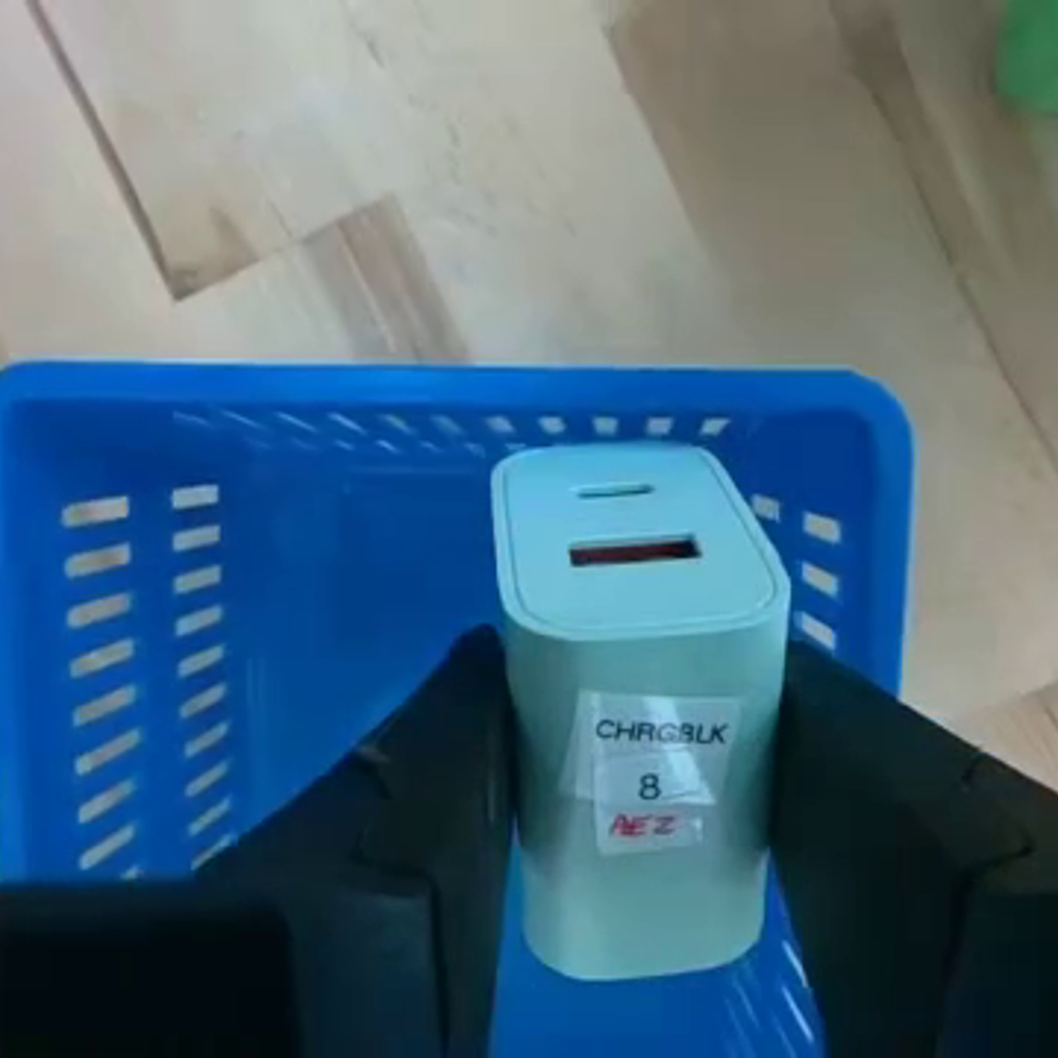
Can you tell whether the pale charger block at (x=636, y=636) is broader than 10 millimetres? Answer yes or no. yes
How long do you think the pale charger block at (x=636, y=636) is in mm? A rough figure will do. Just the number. 56
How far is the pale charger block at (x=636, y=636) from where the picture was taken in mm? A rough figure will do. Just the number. 82
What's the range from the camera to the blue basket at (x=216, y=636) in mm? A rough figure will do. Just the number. 160
